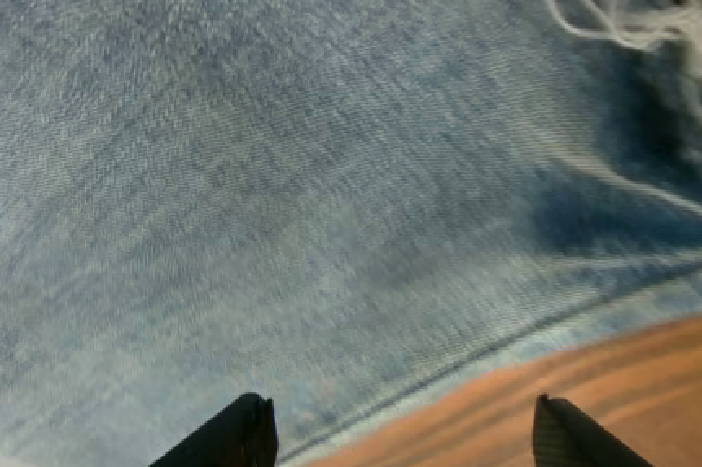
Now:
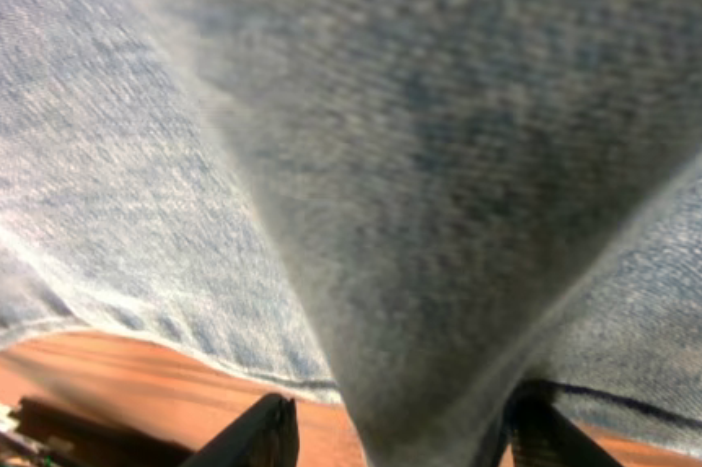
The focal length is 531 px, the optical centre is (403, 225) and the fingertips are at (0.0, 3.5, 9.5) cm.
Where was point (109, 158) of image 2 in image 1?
[80, 367]
